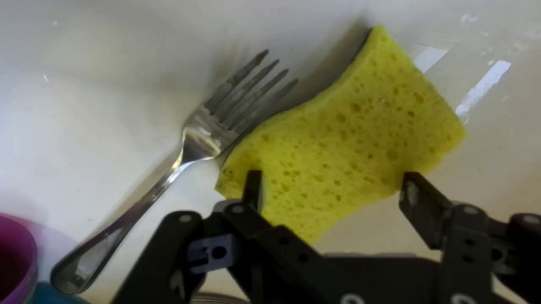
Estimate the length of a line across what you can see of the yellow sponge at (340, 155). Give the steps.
Actual size ≈ 6.8 cm
Opposite edges: (298, 106), (378, 200)
Apparent size = √((378 − 298)² + (200 − 106)²) = 123 px
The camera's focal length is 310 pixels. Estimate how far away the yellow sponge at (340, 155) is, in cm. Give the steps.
Depth = focal length × actual size / apparent size = 310 × 6.8 / 123 = 17.1 cm
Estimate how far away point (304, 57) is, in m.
0.159
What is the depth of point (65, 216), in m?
0.190
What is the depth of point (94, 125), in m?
0.168
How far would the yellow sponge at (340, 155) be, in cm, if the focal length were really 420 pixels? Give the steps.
Depth = focal length × actual size / apparent size = 420 × 6.8 / 123 = 23.2 cm
